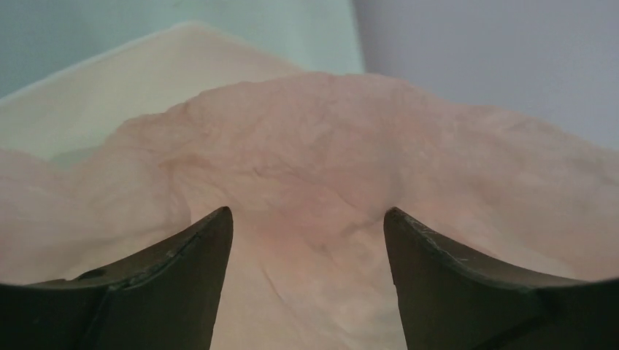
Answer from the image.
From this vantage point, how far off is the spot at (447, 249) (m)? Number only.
0.091
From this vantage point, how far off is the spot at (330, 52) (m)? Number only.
0.603
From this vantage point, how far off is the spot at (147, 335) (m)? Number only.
0.072
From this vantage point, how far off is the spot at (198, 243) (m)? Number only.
0.104
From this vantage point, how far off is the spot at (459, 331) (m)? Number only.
0.074
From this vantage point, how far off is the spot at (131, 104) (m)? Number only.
0.362
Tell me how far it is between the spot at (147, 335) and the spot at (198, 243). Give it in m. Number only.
0.035
